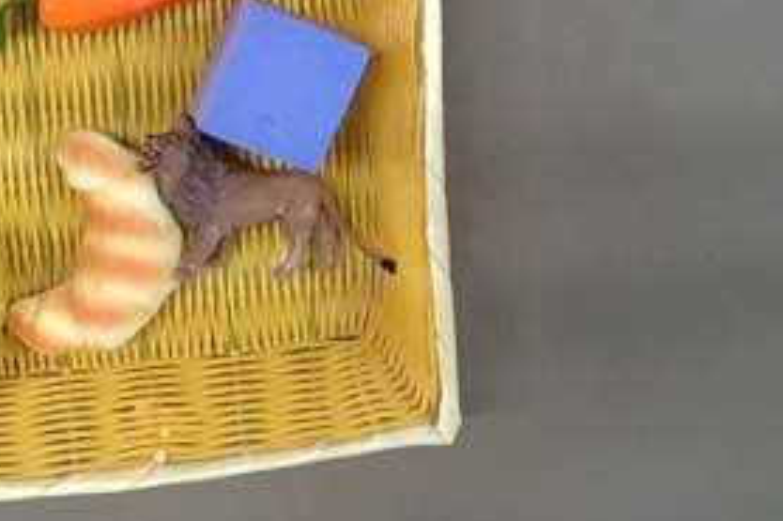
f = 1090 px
Measured across, the purple block comes to 0.065m.
Seen from the camera, of the purple block and the yellow basket the further one is the yellow basket.
